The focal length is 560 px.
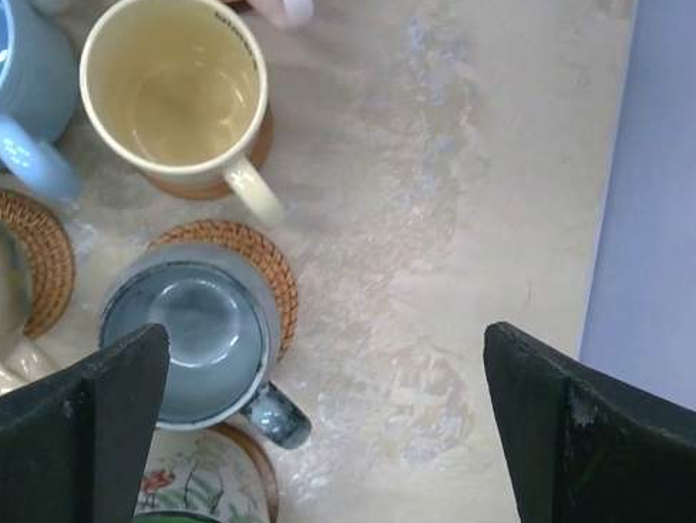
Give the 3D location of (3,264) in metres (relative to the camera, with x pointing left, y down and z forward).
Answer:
(0.165, 0.001, 0.260)

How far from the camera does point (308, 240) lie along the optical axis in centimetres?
36.2

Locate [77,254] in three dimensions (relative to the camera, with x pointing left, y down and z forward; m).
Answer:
(0.164, -0.004, 0.333)

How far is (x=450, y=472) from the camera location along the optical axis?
389mm

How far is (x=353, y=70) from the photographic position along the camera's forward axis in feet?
1.193

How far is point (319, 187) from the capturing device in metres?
0.362

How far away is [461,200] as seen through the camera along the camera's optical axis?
1.254 feet

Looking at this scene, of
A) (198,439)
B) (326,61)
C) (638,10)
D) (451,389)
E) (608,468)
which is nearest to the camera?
(608,468)

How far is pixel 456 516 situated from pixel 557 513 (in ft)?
1.048

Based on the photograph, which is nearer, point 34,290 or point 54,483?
point 54,483

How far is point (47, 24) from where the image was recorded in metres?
0.280

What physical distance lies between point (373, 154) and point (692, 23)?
0.791 ft

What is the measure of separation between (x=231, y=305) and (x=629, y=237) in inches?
11.62

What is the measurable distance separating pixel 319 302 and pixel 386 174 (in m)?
0.095

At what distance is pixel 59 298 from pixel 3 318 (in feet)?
0.224

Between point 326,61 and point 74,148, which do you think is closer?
point 74,148

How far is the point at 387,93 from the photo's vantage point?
0.369 m

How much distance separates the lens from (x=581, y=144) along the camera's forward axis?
0.399 m

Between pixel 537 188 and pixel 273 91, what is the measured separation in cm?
19.1

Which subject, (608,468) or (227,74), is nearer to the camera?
(608,468)

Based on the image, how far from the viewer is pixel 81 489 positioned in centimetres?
9.6

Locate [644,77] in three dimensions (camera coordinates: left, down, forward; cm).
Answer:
(-22.3, -13.8, 42.7)

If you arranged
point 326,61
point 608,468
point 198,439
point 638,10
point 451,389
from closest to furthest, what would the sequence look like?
point 608,468, point 198,439, point 326,61, point 451,389, point 638,10
